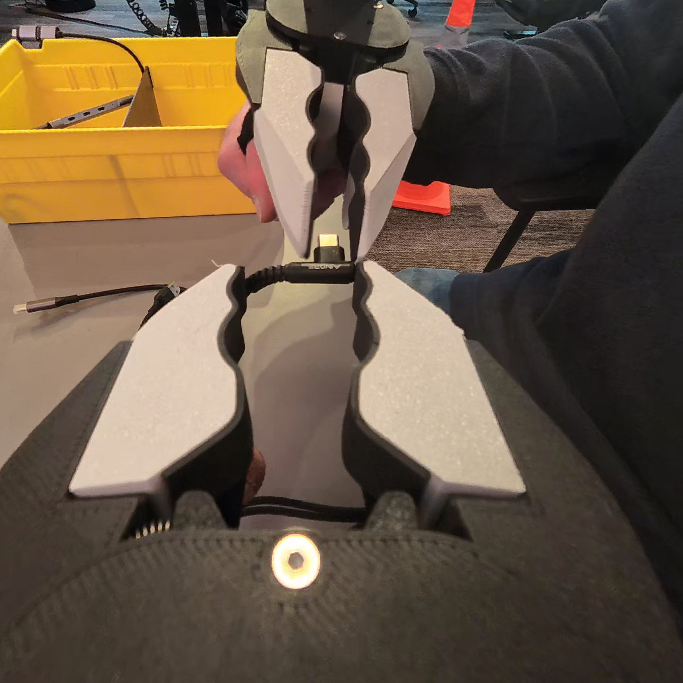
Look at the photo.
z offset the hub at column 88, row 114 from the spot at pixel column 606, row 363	108 mm
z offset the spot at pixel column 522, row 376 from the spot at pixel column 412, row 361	216 mm
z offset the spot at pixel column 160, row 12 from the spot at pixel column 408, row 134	2399 mm
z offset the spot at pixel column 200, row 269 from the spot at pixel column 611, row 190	70 mm
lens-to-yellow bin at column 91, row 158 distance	289 mm
